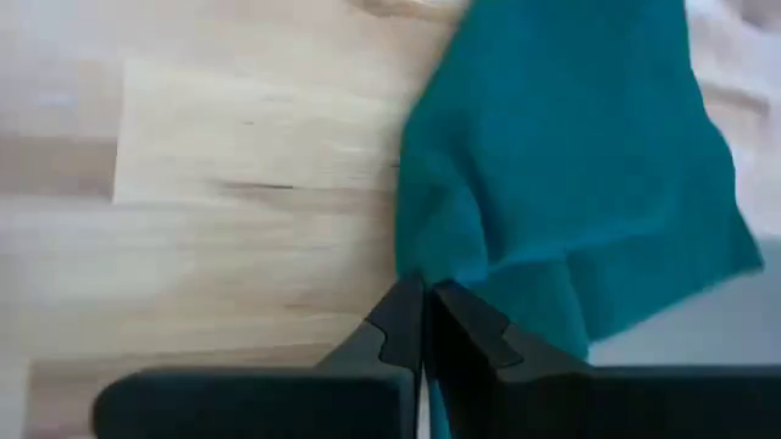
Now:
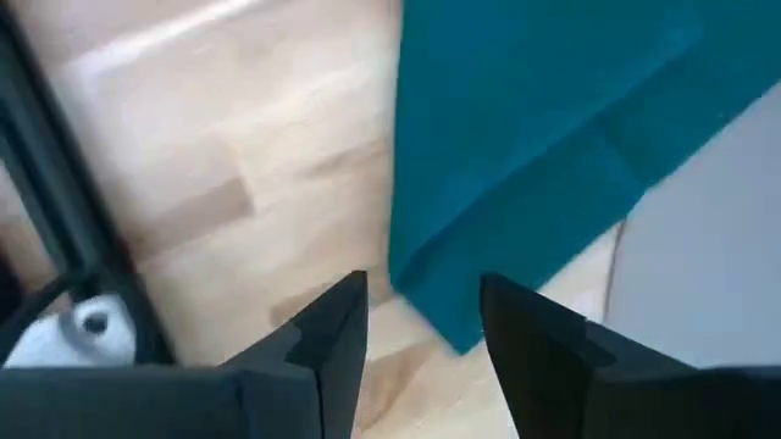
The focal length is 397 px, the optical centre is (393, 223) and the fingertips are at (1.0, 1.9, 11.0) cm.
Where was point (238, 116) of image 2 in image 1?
[159, 66]
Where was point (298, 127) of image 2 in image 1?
[235, 124]
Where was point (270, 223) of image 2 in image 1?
[128, 226]
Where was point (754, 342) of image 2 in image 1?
out of view
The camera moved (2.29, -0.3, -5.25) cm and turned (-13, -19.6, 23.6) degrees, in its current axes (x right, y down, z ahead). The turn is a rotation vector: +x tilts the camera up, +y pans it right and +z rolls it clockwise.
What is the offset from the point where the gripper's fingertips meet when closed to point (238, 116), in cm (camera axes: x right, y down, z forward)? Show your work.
Match in image 1: (159, 66)
Lens distortion: small
Without the rotation = (159, 66) rotated by (13, 19.6, -23.6) degrees = (246, 65)
Disparity in y = 65 − 116 = -51 px
Pixels from centre = 65 − 223 = -158 px
Depth = (focal length × move down − pixels from centre × move ahead) / disparity = (397 × (-0.3) − (-158) × (-5.25)) / (-51) = (-119.1 − 829.5) / (-51) = -948.6 / (-51) = 18.6 cm
Right of the camera = (x − centre x) × depth / focal length = (238 − 393) × 18.6 / 397 = -7.3 cm
Down from the camera = (y − centre y) × depth / focal length = (116 − 223) × 18.6 / 397 = -5.0 cm
Offset = (right, down, depth) − fingertips = (-7.3, -5.0, 18.6) − (1.0, 1.9, 11.0) = (-8.3, -6.9, 7.6) cm
If I closed now, would that point be between the fingertips? no
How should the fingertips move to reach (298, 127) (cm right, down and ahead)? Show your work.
Match in image 1: (235, 124)
Lens distortion: small
Without the rotation = (235, 124) rotated by (13, 19.6, -23.6) degrees = (327, 82)
Disparity in y = 82 − 127 = -45 px
Pixels from centre = 82 − 223 = -141 px
Depth = (focal length × move down − pixels from centre × move ahead) / disparity = (397 × (-0.3) − (-141) × (-5.25)) / (-45) = (-119.1 − 740.25) / (-45) = -859.35 / (-45) = 19.1 cm
Right of the camera = (x − centre x) × depth / focal length = (298 − 393) × 19.1 / 397 = -4.6 cm
Down from the camera = (y − centre y) × depth / focal length = (127 − 223) × 19.1 / 397 = -4.6 cm
Offset = (right, down, depth) − fingertips = (-4.6, -4.6, 19.1) − (1.0, 1.9, 11.0) = (-5.6, -6.5, 8.1) cm
If I closed now, would that point be between the fingertips? no
